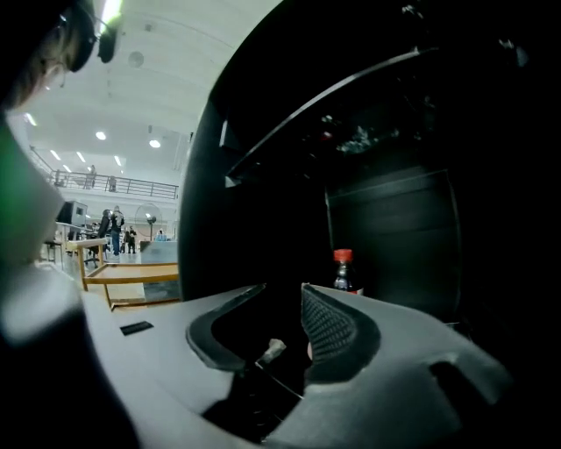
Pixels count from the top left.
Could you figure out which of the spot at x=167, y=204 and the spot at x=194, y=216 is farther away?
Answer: spot at x=167, y=204
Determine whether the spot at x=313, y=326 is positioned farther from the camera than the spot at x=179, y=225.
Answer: Nope.
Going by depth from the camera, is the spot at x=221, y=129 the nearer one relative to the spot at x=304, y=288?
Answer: Nope.
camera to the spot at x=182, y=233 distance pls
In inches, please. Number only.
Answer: 5.1
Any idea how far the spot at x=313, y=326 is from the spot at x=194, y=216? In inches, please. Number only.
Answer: 6.5
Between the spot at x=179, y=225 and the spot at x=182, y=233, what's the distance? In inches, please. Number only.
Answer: 0.4
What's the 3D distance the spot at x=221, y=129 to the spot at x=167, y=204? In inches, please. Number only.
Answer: 269.3
